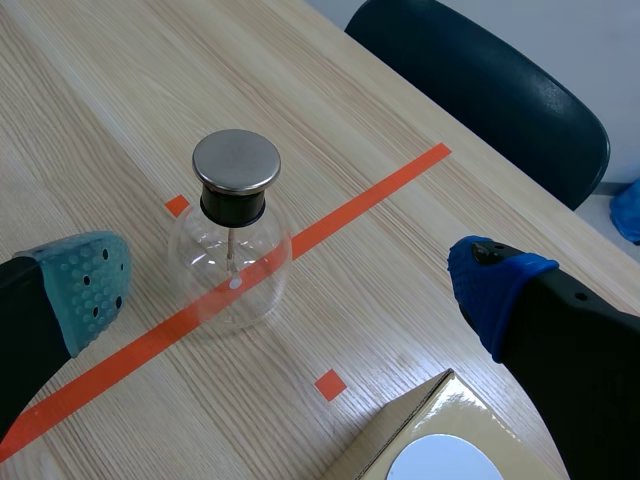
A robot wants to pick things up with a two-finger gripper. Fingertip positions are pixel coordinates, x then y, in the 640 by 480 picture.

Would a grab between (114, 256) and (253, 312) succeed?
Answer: No

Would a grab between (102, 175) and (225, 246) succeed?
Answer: No

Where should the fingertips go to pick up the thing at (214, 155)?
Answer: [[175, 183], [285, 221]]

